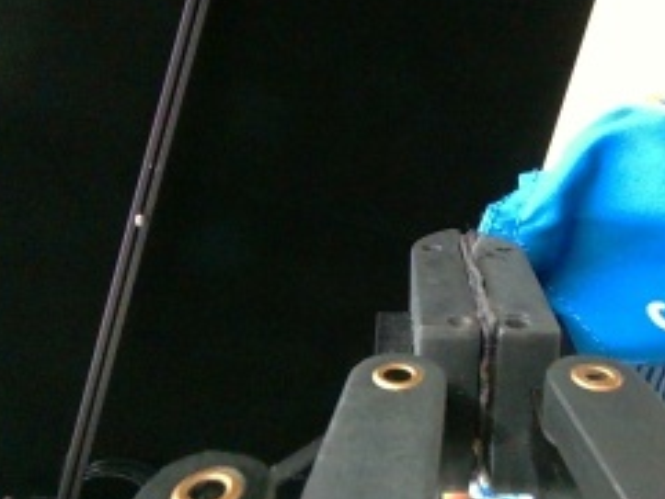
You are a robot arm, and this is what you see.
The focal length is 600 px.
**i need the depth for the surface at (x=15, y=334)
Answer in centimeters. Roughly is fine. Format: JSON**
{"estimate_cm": 121}

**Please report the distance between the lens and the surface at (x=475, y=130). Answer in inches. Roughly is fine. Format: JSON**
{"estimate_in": 52}

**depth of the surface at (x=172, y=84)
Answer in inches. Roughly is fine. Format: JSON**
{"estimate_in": 45}

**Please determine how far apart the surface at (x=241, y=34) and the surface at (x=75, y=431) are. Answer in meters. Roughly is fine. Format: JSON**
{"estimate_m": 0.84}

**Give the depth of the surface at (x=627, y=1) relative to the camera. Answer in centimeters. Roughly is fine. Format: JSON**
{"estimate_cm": 60}

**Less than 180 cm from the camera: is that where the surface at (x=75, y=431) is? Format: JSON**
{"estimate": true}

